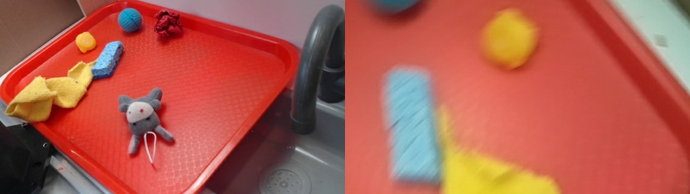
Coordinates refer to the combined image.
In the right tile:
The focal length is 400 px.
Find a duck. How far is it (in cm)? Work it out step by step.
Pixel: (508, 39)
Edges: (491, 62), (527, 17)
Apparent size = sqrt((527 - 491)^2 + (62 - 17)^2) = 58 px
Physical size ≈ 3.5 cm
Depth = focal length * physical size / apparent size = 400 * 3.5 / 58 = 24.1 cm
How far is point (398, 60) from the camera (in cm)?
26.6
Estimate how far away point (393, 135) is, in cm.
23.3
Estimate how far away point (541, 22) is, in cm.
26.9
